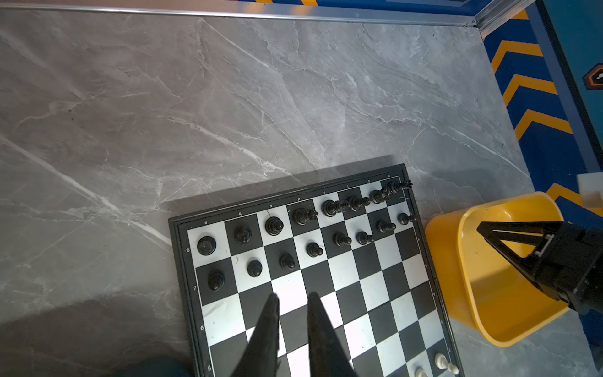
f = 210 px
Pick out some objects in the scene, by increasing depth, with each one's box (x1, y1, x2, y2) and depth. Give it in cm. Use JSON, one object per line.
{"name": "black chess piece", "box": [234, 226, 252, 246], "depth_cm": 20.2}
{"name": "black chess piece", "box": [197, 236, 216, 256], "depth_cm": 20.3}
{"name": "black chess piece", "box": [208, 270, 225, 291], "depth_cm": 20.7}
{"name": "black chess piece", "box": [247, 260, 263, 277], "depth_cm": 21.2}
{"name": "black chess piece", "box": [265, 216, 284, 236], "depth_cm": 22.2}
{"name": "black chess piece", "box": [279, 254, 296, 270], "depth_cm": 22.8}
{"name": "black chess piece", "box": [293, 208, 318, 225], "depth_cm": 23.4}
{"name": "black chess piece", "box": [307, 242, 323, 257], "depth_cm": 23.7}
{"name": "black chess piece", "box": [322, 200, 349, 217], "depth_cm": 25.0}
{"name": "black chess piece", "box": [333, 232, 352, 246], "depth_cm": 25.2}
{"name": "black chess piece", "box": [347, 196, 371, 211], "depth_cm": 26.3}
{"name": "black chess piece", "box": [356, 231, 374, 245], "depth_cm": 26.3}
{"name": "black and white chessboard", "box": [170, 165, 463, 377], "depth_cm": 27.1}
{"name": "white chess piece", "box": [434, 353, 459, 375], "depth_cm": 27.3}
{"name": "black chess piece", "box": [369, 188, 391, 204], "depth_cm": 27.8}
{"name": "black chess piece", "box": [376, 220, 396, 233], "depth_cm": 27.9}
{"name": "black chess piece", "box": [397, 213, 415, 225], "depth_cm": 29.0}
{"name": "yellow plastic bin", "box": [426, 192, 569, 347], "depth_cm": 34.5}

